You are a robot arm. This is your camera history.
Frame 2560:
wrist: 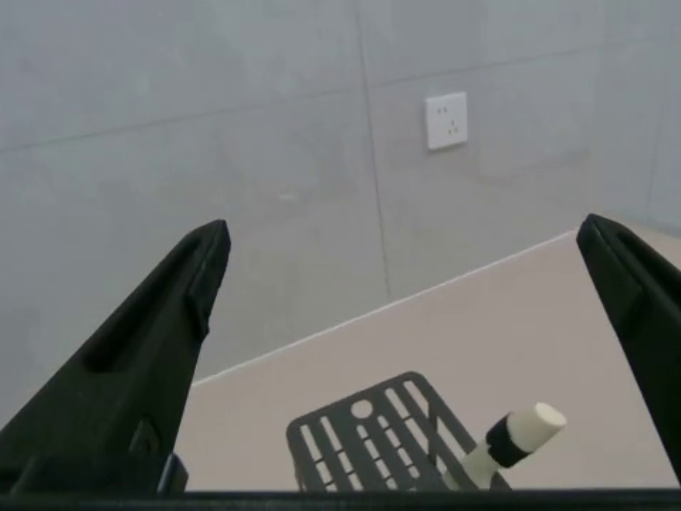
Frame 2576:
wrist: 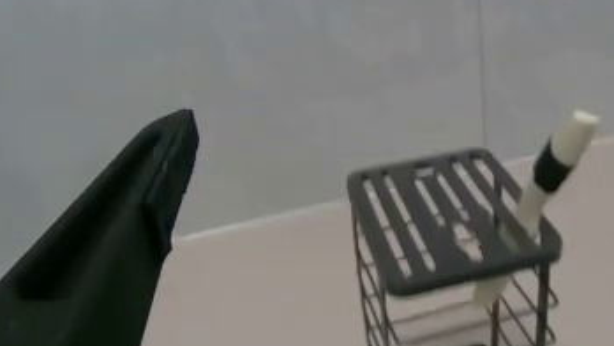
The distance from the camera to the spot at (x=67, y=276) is 9 cm.
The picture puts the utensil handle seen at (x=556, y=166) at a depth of 31 cm.
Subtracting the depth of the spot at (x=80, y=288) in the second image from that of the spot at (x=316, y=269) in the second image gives 62 cm.
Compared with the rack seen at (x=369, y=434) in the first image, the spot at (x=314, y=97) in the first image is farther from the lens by 34 cm.
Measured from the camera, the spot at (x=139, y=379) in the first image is 8 cm away.
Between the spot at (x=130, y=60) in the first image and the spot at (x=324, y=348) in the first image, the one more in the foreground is the spot at (x=130, y=60) in the first image.
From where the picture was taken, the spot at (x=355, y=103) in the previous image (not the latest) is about 71 cm away.
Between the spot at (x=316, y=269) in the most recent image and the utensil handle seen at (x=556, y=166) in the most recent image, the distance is 43 cm.
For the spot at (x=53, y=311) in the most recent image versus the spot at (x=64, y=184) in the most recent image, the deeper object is the spot at (x=64, y=184) in the most recent image.
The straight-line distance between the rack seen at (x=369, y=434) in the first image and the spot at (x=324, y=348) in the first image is 46 cm.
